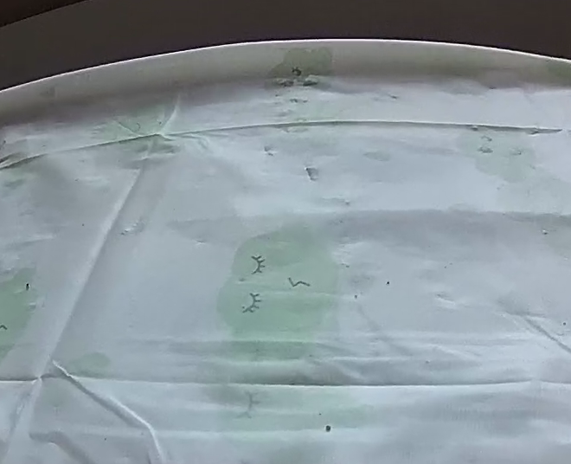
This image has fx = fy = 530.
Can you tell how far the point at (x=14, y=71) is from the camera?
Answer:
682 mm.
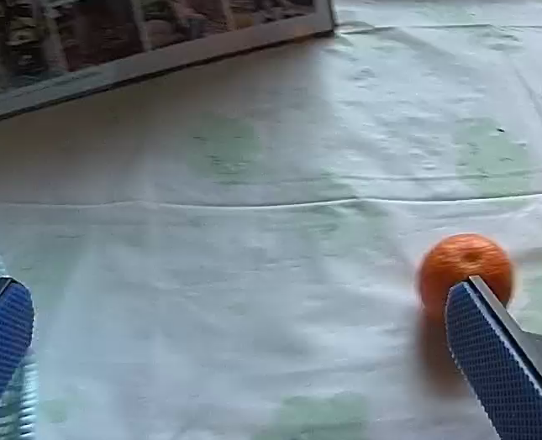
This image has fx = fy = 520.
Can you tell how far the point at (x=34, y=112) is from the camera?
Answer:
358 mm.
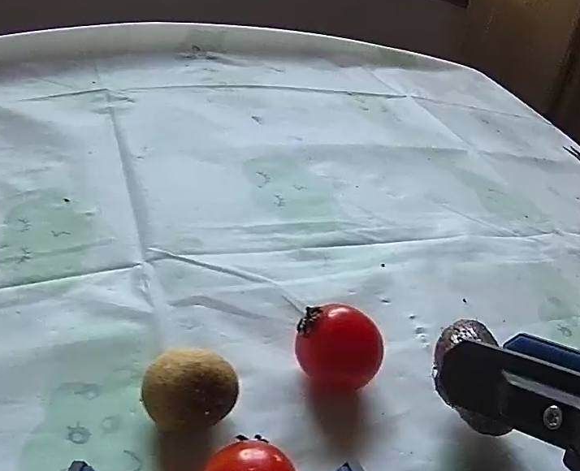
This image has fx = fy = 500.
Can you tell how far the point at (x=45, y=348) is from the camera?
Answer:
154 mm.
